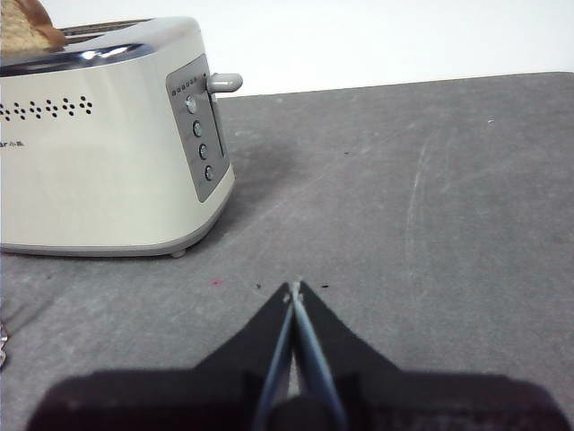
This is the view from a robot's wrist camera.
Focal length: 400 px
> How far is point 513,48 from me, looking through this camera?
About 67.3 centimetres.
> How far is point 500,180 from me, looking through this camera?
About 41.9 centimetres.
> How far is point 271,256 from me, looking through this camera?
About 35.7 centimetres.
